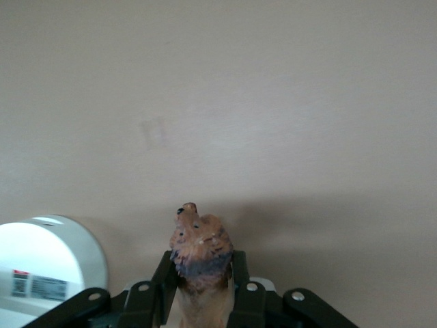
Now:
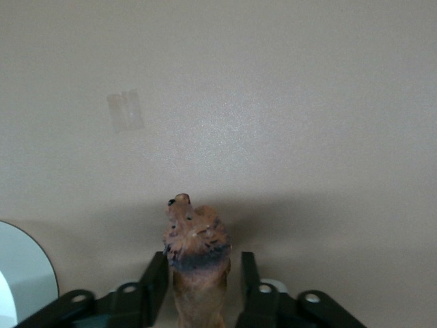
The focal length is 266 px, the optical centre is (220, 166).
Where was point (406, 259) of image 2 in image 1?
[380, 250]
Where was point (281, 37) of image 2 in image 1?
[275, 70]
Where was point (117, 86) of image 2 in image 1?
[146, 114]
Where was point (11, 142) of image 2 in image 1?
[70, 159]
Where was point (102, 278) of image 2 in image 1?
[139, 261]
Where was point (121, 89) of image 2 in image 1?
[149, 116]
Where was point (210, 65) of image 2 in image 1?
[218, 95]
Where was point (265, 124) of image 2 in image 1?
[262, 142]
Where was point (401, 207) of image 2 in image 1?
[376, 207]
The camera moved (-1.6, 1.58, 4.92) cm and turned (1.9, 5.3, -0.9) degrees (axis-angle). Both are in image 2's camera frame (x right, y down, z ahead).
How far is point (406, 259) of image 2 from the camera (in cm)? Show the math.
In image 1: (380, 250)
Lens distortion: small
With the camera's turn undone = (380, 250) rotated by (-1.9, -5.3, 0.9) degrees = (348, 258)
Disparity in x = 348 − 406 = -58 px
Pixels from centre = 348 − 220 = 128 px
Depth = (focal length × move right − pixels from centre × move ahead) ÷ disparity = (266 × (-1.6) − 128 × 4.92) ÷ (-58) = (-425.6 − 629.76) ÷ (-58) = -1055.36 ÷ (-58) = 18.2 cm
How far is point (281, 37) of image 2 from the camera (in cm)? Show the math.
In image 1: (275, 70)
Lens distortion: small
With the camera's turn undone = (275, 70) rotated by (-1.9, -5.3, 0.9) degrees = (251, 82)
Disparity in y = 82 − 37 = 45 px
Pixels from centre = 82 − 166 = -84 px
Depth = (focal length × move down − pixels from centre × move ahead) ÷ disparity = (266 × 1.58 − (-84) × 4.92) ÷ 45 = (420.28 − (-413.28)) ÷ 45 = 833.56 ÷ 45 = 18.5 cm
